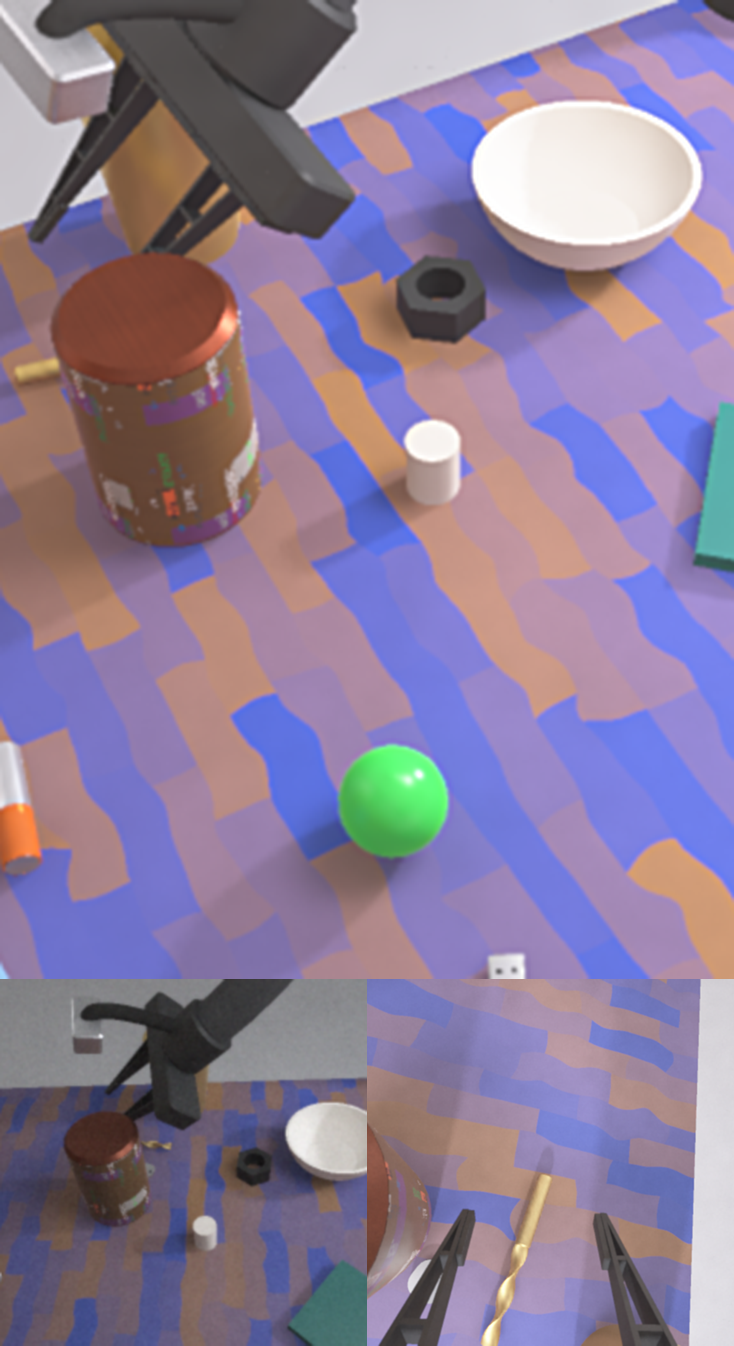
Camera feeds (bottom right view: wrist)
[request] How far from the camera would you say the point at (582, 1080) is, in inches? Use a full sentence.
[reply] The point at (582, 1080) has a depth from the camera of 8.5 inches.
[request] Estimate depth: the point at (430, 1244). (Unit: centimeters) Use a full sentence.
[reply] Relative to the camera, the point at (430, 1244) sits at a depth of 16.5 centimeters.
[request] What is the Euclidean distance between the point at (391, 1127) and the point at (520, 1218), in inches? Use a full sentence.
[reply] Measured in 3D, the distance from the point at (391, 1127) to the point at (520, 1218) is 3.7 inches.
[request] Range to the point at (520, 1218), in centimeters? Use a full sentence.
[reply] The point at (520, 1218) appears at a camera distance of 18.3 centimeters.
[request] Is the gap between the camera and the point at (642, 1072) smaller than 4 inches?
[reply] Nope
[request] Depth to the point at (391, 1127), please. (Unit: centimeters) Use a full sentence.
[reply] From the viewpoint of this photo, the point at (391, 1127) is 17.2 centimeters away.
